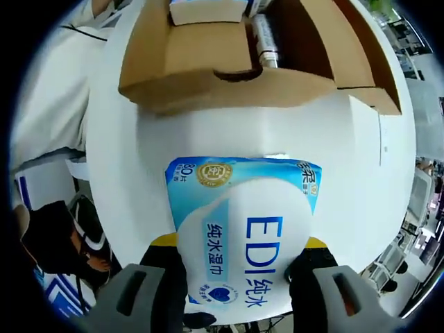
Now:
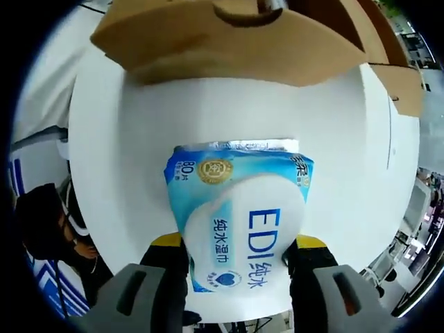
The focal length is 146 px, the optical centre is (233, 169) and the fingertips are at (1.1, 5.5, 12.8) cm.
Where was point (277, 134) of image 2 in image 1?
[270, 149]
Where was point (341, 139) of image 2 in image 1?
[329, 146]
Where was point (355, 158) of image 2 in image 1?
[344, 160]
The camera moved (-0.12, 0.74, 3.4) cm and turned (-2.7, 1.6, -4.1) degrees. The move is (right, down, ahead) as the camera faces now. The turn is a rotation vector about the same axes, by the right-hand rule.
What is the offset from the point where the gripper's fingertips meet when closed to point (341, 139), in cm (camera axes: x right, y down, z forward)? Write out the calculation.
In image 1: (329, 146)
Lens distortion: too large to triangulate
Estimated depth ≈ 14.7 cm
Right of the camera ≈ 13.8 cm
Down from the camera ≈ -3.9 cm
From the fingertips = (right, down, depth) - fingertips = (13.8, -3.9, 14.7) - (1.1, 5.5, 12.8) = (12.7, -9.4, 1.9) cm
Between the fingers? no
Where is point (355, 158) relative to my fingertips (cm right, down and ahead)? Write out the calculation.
In image 1: (344, 160)
Lens distortion: too large to triangulate
Estimated depth ≈ 15.8 cm
Right of the camera ≈ 17.7 cm
Down from the camera ≈ -1.7 cm
From the fingertips = (right, down, depth) - fingertips = (17.7, -1.7, 15.8) - (1.1, 5.5, 12.8) = (16.6, -7.2, 3.0) cm
Between the fingers? no
